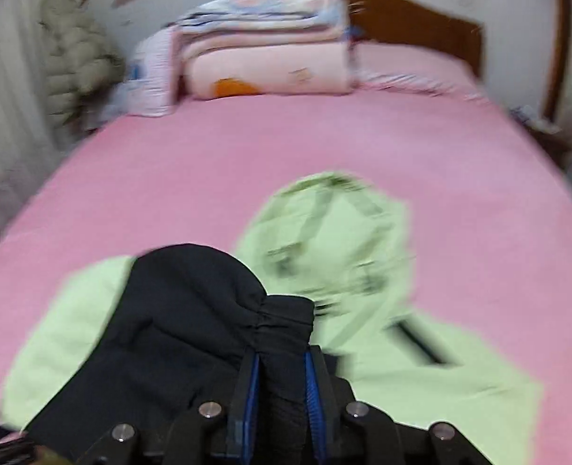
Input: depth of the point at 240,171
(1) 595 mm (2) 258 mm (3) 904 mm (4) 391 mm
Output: 1
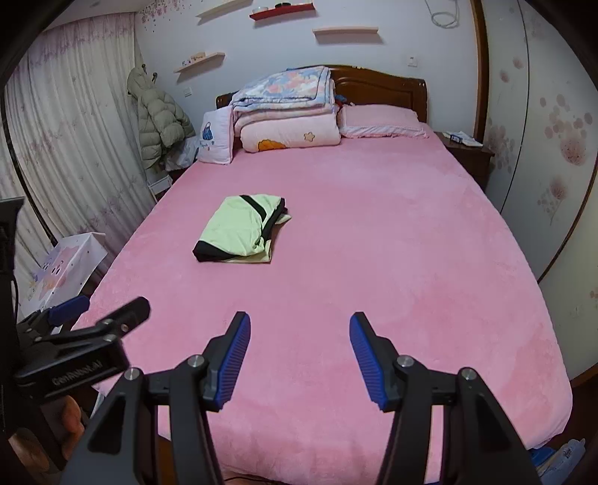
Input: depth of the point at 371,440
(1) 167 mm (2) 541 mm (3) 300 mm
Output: 3
